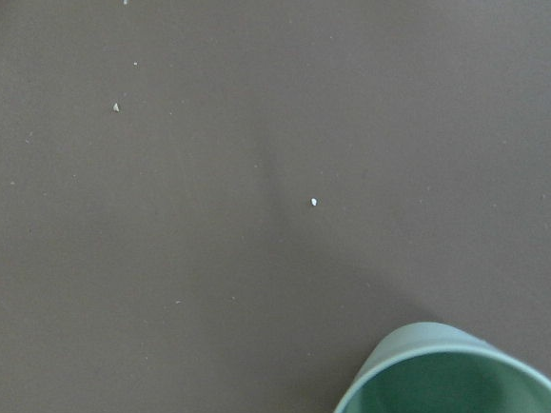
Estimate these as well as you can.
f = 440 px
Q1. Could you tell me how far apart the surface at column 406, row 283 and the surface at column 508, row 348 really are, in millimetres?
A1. 55

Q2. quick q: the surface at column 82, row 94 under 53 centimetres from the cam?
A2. yes

